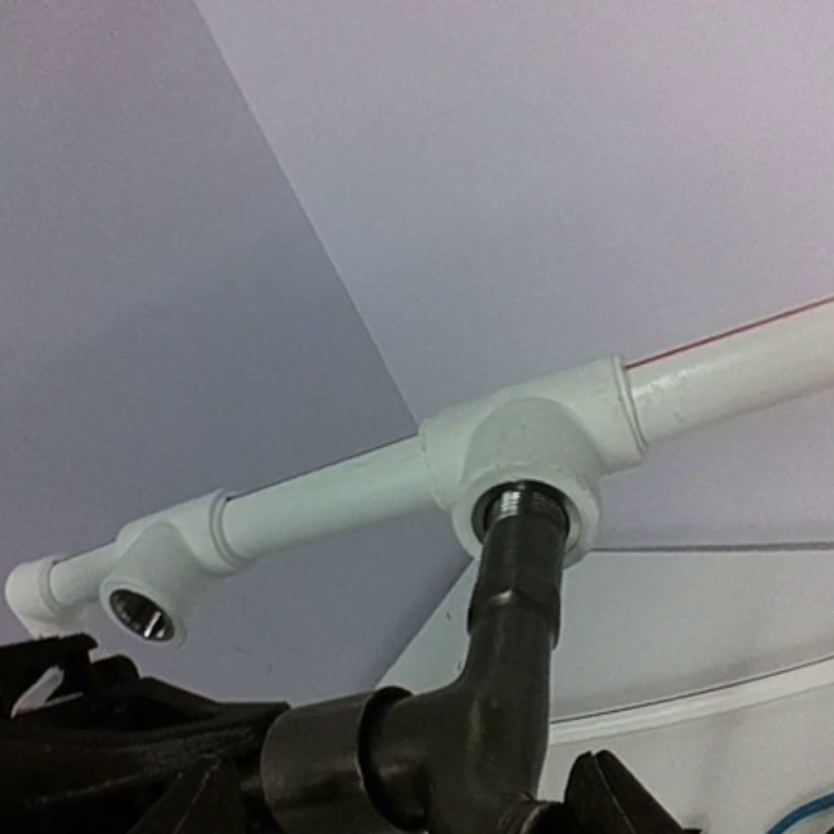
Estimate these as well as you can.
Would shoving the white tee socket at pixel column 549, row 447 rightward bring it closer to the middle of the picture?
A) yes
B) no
B) no

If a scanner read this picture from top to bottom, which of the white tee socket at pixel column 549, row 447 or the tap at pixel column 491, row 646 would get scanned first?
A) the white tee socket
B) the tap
A) the white tee socket

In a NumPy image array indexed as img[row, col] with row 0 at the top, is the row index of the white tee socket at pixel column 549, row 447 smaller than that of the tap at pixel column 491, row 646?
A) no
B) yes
B) yes

